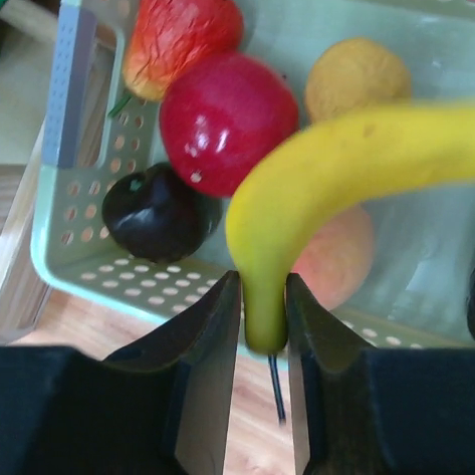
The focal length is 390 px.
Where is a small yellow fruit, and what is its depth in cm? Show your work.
Position in the image: (357, 73)
Edge pixels: (307, 86), (403, 62)
Apparent size = sqrt((403 - 307)^2 + (86 - 62)^2) = 99 px
Physical size: about 4.9 cm
Depth = focal length * physical size / apparent size = 390 * 4.9 / 99 = 19.3 cm
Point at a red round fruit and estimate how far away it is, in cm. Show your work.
Position in the image: (227, 112)
Edge pixels: (174, 167), (271, 68)
Apparent size = sqrt((271 - 174)^2 + (167 - 68)^2) = 139 px
Physical size: about 7.2 cm
Depth = focal length * physical size / apparent size = 390 * 7.2 / 139 = 20.2 cm
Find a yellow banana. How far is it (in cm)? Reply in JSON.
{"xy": [370, 153], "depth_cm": 13.4}
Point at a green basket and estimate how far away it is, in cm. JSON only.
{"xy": [466, 45], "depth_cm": 22.5}
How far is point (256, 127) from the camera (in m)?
0.195
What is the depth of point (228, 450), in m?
0.301
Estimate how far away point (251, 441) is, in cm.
29.6
